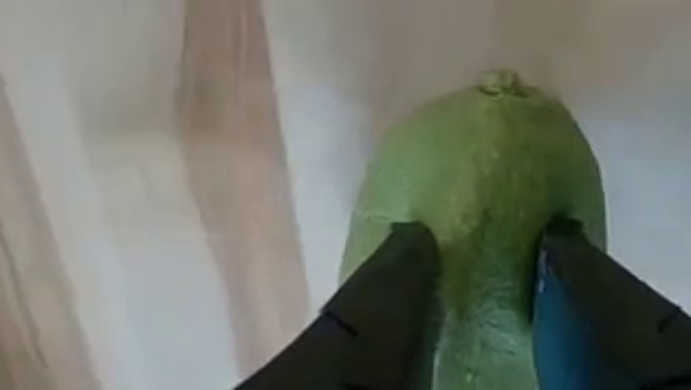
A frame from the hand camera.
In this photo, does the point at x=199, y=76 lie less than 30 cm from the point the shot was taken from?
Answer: Yes
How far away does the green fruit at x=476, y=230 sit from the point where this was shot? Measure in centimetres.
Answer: 10.7 cm
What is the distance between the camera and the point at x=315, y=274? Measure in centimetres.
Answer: 16.2 cm
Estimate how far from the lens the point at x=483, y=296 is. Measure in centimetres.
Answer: 10.8 cm
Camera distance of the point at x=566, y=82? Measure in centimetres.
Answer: 13.2 cm
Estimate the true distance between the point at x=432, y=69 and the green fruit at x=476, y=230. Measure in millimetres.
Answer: 41 mm
